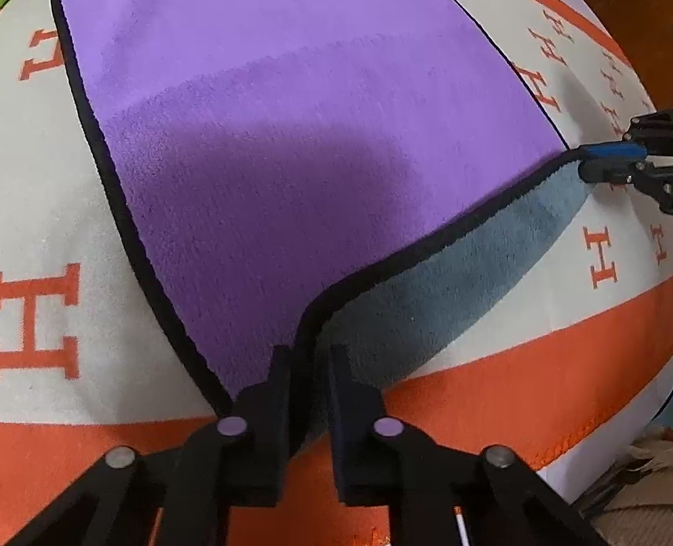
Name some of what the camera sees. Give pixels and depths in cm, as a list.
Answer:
- purple towel (293, 102): 15.4 cm

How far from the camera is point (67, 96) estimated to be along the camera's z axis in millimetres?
122

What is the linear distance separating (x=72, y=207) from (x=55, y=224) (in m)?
0.010

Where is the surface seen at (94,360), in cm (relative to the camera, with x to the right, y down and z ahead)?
(-8.8, 3.3, 10.9)

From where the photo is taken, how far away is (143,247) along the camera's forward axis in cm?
12.2

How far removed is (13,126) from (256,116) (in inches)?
4.86

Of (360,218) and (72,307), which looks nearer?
(72,307)

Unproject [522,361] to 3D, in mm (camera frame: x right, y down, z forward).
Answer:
(101, 48, 174)

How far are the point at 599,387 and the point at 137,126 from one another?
0.313 m

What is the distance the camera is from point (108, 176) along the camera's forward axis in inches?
4.79

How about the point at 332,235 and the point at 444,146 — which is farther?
the point at 444,146

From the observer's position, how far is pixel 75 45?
0.401ft

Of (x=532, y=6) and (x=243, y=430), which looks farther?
(x=532, y=6)

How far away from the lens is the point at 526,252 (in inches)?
6.86

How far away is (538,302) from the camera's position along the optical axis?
18.7 cm

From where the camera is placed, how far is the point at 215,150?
137 mm

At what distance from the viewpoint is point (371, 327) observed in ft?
0.433

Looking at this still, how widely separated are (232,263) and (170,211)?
0.104 ft
